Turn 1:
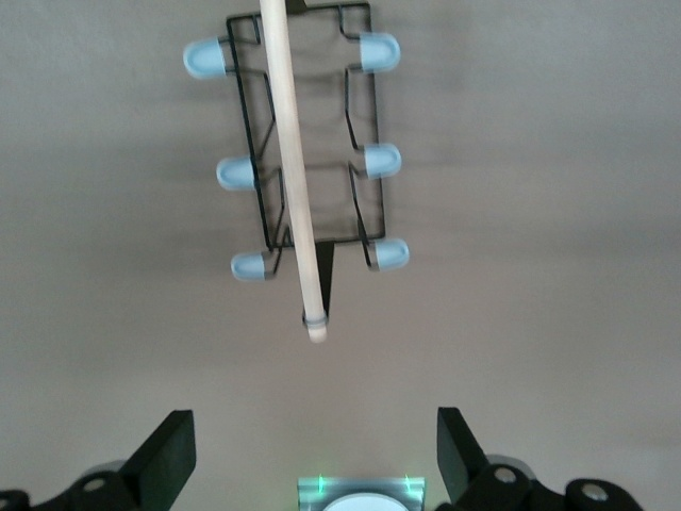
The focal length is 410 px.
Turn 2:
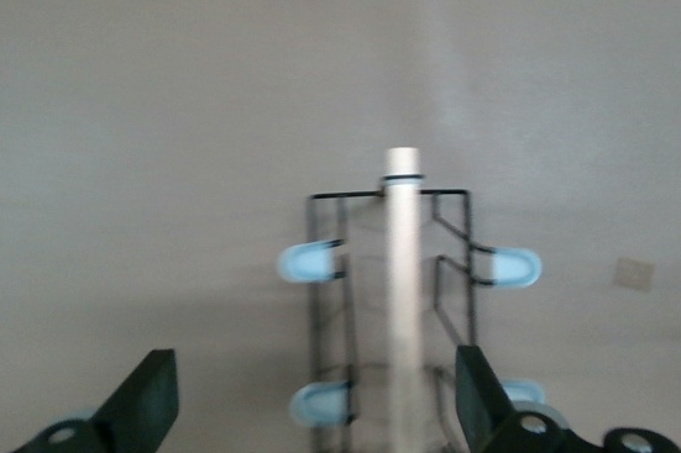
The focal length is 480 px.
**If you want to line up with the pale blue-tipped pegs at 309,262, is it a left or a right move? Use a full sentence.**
With respect to the fingers, the pale blue-tipped pegs at 309,262 are located on the left.

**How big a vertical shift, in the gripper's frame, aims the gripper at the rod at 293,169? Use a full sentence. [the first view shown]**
In gripper coordinates, the vertical delta from the gripper's pointing axis to the rod at 293,169 is 11.0 centimetres up.

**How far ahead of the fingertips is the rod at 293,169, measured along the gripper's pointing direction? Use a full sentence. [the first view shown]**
The forward distance from the fingertips along the approach axis to the rod at 293,169 is 10.3 centimetres.

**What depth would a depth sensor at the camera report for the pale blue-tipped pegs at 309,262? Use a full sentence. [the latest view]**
The depth of the pale blue-tipped pegs at 309,262 is 27.8 centimetres.

